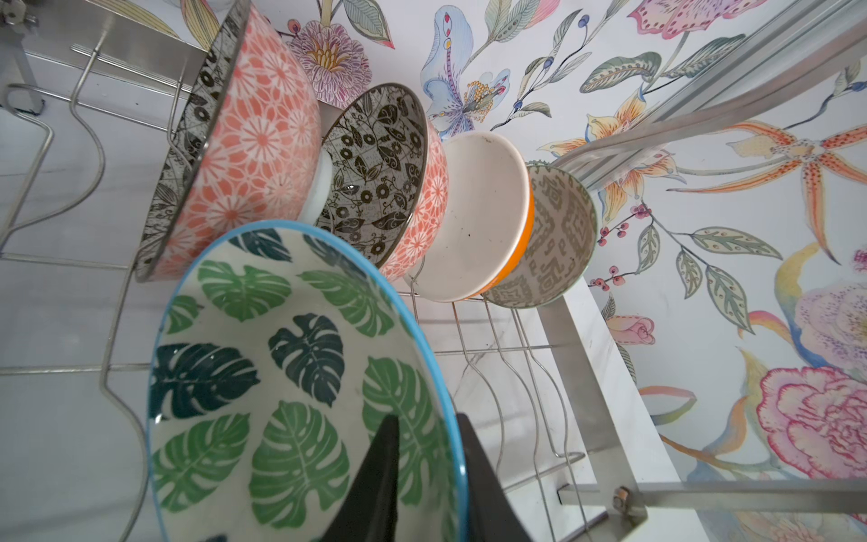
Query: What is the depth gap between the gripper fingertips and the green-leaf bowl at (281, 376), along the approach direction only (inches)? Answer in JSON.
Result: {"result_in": 1.1}
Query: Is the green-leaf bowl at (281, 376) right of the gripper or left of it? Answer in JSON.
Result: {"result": "left"}
